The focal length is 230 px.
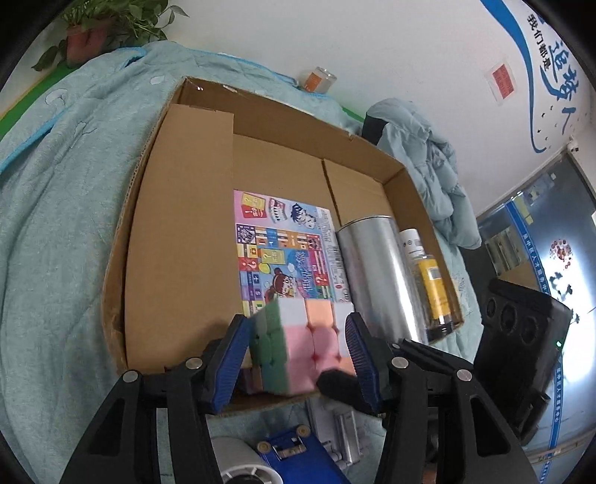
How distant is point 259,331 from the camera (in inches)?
5.74

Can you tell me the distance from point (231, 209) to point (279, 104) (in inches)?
8.82

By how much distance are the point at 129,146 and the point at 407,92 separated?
3.437 ft

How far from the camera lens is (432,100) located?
29.69 inches

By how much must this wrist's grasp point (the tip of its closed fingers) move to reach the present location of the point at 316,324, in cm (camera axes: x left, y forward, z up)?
(-1.2, 1.0, -0.7)

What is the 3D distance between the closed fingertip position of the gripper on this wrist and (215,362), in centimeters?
6.3

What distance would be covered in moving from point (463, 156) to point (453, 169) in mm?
938

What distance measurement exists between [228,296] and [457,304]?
1.275 ft

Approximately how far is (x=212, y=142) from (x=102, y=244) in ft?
0.500

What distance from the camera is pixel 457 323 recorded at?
316mm

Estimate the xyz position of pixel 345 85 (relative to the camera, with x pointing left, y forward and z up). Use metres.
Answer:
(-0.187, 0.695, 0.677)

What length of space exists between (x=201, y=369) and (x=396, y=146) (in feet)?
1.998

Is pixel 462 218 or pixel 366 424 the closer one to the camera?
pixel 366 424

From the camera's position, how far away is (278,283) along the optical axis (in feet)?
0.703

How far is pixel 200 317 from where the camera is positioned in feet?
0.447

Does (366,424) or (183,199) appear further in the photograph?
(366,424)

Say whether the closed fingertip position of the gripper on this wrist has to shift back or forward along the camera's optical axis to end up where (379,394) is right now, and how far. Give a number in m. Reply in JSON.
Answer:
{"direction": "back", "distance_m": 0.066}

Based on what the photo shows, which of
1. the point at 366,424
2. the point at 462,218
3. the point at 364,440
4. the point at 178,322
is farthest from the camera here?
the point at 462,218

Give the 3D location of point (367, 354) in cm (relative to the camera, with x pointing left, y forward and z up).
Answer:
(-2.7, 8.1, -3.8)

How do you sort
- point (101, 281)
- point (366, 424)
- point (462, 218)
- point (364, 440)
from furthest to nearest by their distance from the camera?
1. point (462, 218)
2. point (366, 424)
3. point (364, 440)
4. point (101, 281)

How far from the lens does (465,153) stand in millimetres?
1105

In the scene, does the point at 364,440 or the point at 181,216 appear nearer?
the point at 181,216

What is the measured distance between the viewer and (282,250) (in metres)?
0.231

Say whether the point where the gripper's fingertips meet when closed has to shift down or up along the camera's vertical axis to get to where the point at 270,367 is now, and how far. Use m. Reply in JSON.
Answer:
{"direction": "down", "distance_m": 0.033}

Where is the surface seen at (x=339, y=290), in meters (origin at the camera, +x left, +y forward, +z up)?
(-0.046, 0.250, -0.035)

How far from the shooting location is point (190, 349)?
124 millimetres

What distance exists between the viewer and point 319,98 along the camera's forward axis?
0.640 metres
